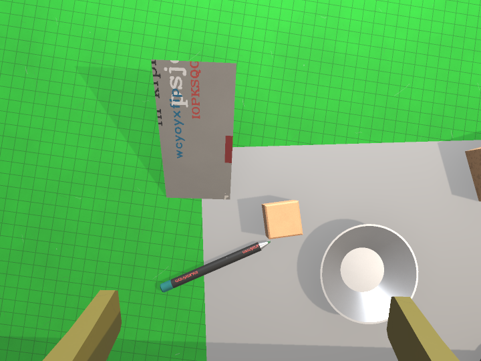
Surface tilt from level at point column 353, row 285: 1°
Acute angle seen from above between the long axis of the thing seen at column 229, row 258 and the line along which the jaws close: 24°
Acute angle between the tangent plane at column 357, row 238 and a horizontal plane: 39°
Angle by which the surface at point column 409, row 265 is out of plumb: 50°
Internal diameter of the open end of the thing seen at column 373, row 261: 8.4 centimeters
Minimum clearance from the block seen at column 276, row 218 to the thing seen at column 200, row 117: 2.9 centimeters
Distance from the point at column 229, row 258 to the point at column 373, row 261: 13.3 centimeters
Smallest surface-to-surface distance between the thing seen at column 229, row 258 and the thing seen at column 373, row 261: 4.8 centimeters
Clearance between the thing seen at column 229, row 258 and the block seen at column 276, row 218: 0.5 centimeters
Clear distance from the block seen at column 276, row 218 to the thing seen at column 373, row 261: 2.6 centimeters
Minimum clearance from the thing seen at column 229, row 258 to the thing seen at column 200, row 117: 4.6 centimeters
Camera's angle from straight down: 3°
